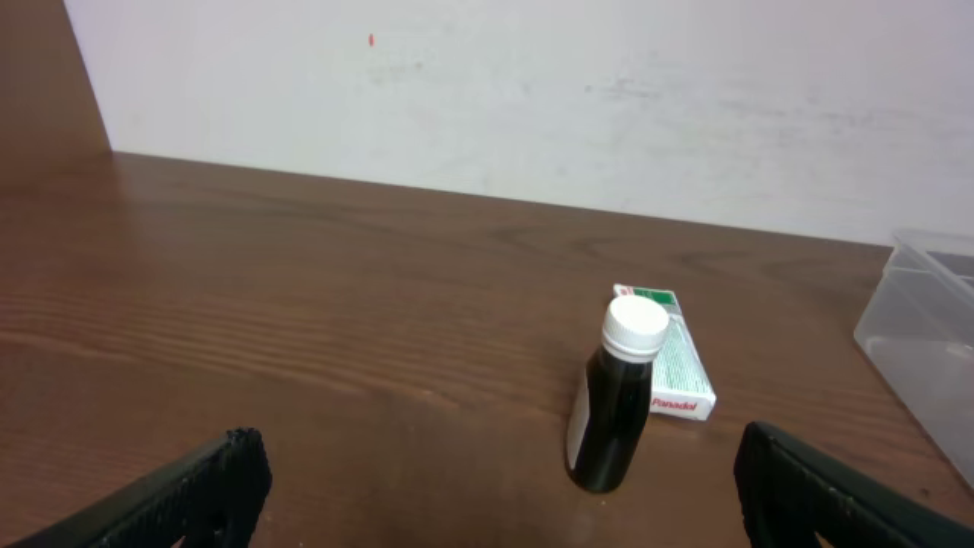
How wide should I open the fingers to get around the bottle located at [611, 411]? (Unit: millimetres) 35 mm
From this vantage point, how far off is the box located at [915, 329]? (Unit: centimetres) 36.6 cm
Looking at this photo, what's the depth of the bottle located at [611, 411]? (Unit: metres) 0.249 m
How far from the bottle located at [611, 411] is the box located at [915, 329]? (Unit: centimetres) 28.4 cm
